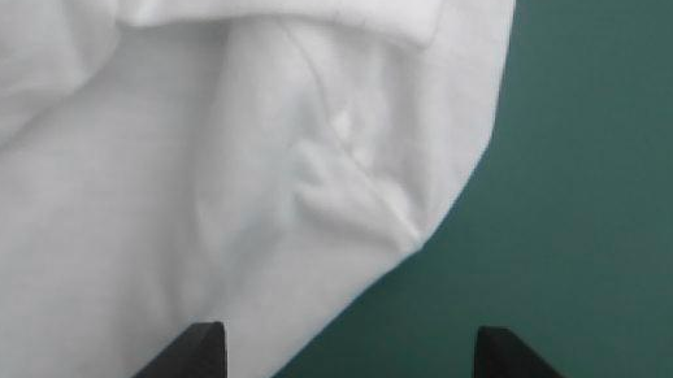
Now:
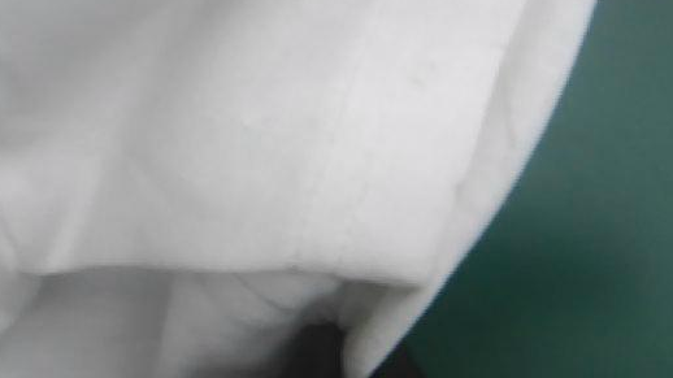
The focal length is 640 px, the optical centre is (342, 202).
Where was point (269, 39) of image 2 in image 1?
out of view
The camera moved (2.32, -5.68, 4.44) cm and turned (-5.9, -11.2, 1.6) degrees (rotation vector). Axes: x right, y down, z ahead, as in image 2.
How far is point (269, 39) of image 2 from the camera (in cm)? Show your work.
Same point in image 1: out of view, so can't triangulate
Depth ≈ 9.8 cm
